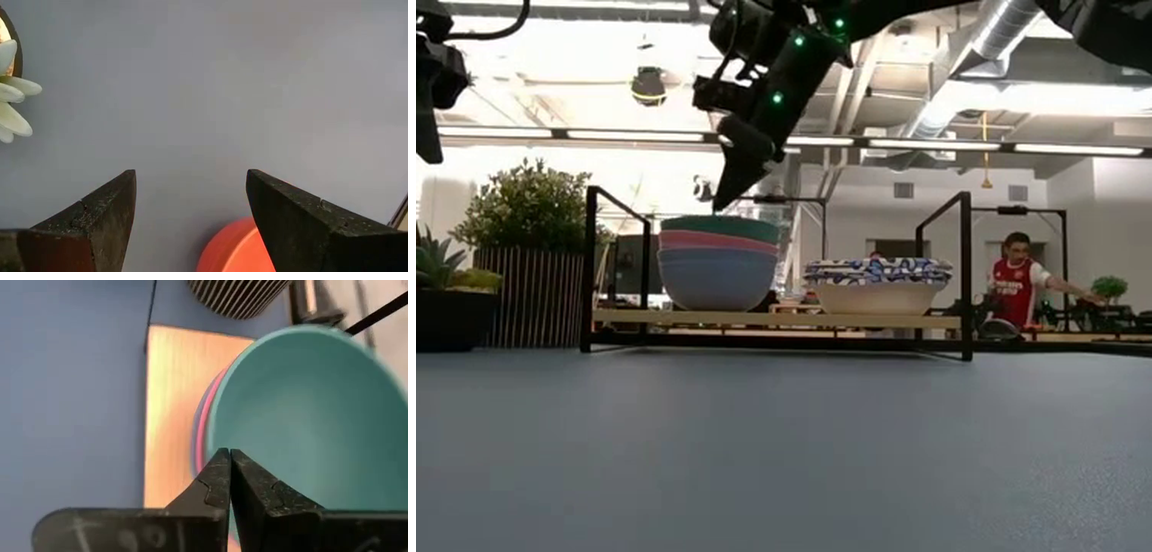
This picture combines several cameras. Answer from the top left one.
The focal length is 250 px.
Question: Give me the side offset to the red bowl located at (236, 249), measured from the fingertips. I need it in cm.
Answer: About 4.7cm to the right.

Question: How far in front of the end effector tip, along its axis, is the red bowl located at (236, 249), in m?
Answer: Roughly 0.071m.

